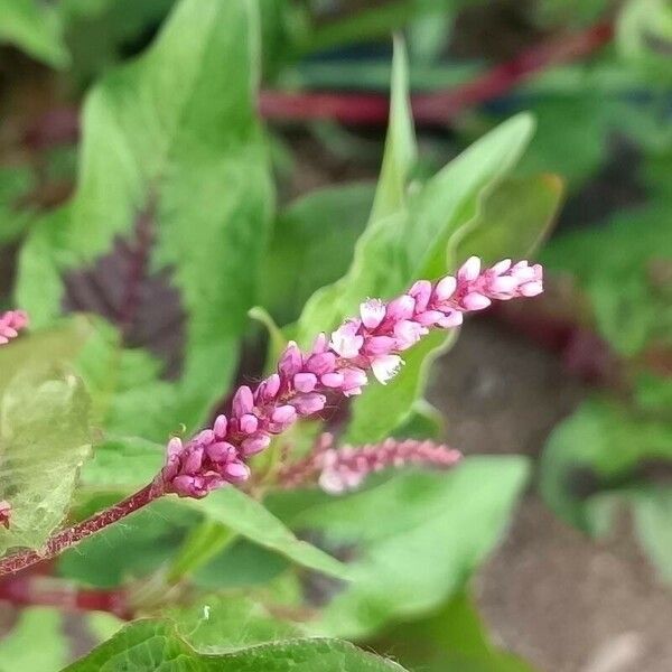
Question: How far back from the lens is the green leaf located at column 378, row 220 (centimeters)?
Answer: approx. 14.4 centimetres

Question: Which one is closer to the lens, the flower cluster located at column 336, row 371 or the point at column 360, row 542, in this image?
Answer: the flower cluster located at column 336, row 371

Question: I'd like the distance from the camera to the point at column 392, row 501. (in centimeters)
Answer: approx. 18.0 centimetres

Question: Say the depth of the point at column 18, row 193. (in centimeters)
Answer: approx. 21.0 centimetres

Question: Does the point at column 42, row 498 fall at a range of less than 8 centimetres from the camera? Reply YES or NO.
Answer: NO

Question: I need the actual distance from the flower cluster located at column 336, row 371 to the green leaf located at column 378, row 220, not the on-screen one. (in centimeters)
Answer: approx. 4.3 centimetres

